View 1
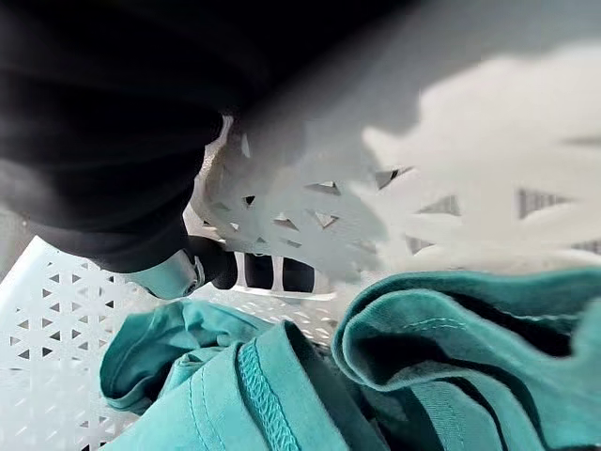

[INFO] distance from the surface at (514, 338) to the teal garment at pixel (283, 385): 0.06 m
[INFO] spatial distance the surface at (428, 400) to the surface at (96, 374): 0.20 m
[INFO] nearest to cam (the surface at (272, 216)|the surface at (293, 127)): the surface at (293, 127)
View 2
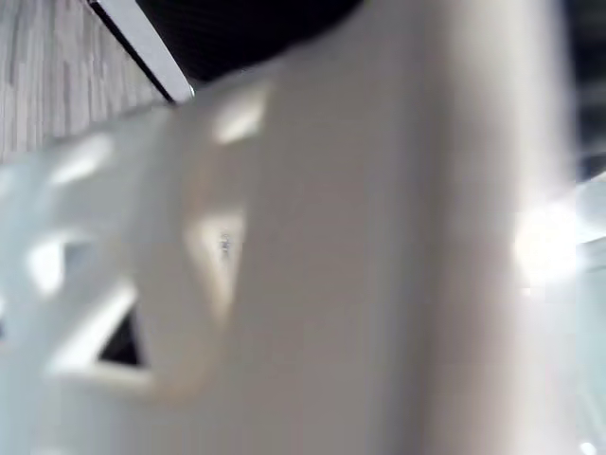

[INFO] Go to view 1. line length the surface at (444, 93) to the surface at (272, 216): 0.05 m
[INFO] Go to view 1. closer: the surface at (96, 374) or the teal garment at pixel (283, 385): the teal garment at pixel (283, 385)
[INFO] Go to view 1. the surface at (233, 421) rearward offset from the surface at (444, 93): 0.04 m
